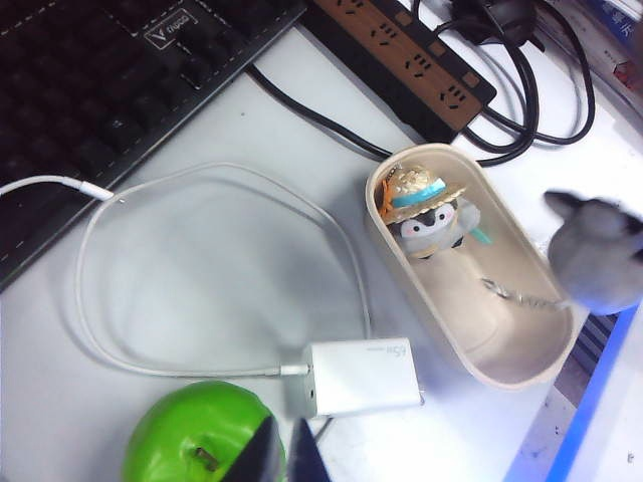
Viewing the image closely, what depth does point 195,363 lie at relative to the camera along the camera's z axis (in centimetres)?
28.7

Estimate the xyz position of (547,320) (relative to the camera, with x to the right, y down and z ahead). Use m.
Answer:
(0.166, 0.060, 0.350)

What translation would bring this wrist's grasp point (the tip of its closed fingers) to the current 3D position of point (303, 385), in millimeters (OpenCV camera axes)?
(-8, 56, 206)

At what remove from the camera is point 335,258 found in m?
0.348

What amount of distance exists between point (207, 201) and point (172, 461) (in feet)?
0.595

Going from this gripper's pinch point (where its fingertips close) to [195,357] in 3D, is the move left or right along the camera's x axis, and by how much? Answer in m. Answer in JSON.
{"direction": "left", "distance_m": 0.076}

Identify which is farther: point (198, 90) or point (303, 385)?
point (198, 90)

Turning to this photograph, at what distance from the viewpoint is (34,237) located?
0.264 meters

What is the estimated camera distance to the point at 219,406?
21.9 cm

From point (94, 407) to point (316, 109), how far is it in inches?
10.94

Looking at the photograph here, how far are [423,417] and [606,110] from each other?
0.436 meters

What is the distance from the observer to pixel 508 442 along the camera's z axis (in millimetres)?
336

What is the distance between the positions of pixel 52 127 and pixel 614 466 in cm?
46.5

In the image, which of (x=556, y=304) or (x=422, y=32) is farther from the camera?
(x=422, y=32)

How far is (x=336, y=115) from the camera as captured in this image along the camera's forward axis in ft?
1.318

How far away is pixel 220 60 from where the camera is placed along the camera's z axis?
0.339 metres

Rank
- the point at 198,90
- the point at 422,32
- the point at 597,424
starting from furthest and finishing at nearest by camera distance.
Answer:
1. the point at 422,32
2. the point at 597,424
3. the point at 198,90

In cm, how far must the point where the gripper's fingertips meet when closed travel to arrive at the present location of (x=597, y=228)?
21.0

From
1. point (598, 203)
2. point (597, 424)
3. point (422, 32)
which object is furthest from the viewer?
point (422, 32)

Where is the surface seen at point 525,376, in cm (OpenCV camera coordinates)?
(13.2, 9.0, 30.8)

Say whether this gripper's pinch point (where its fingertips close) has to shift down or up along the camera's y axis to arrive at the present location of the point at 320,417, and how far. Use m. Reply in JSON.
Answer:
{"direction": "down", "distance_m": 0.069}

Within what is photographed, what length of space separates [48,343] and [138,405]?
0.204 feet

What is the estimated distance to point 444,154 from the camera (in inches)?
14.31

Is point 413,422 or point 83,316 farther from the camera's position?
point 413,422

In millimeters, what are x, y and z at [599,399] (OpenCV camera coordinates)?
(222, 130, 378)

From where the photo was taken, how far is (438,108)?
15.65 inches

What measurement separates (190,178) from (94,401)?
0.159 meters
